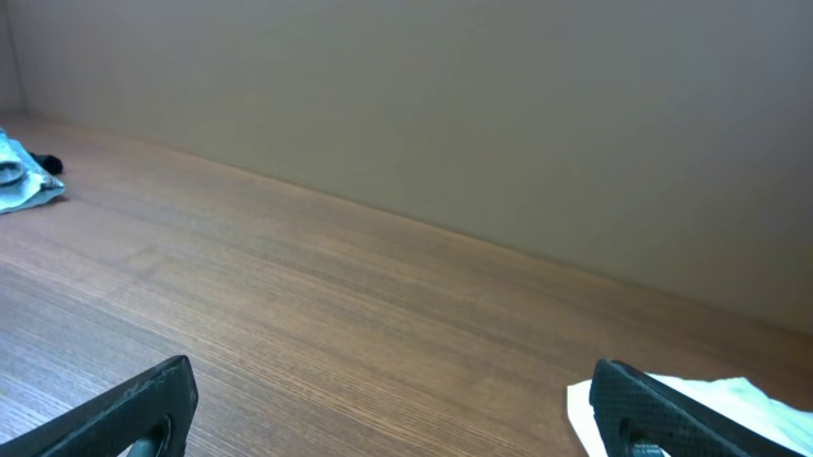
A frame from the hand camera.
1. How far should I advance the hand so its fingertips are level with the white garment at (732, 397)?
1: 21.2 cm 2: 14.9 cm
1
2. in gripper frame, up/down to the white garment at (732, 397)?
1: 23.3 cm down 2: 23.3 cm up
1
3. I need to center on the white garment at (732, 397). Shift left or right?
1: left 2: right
2
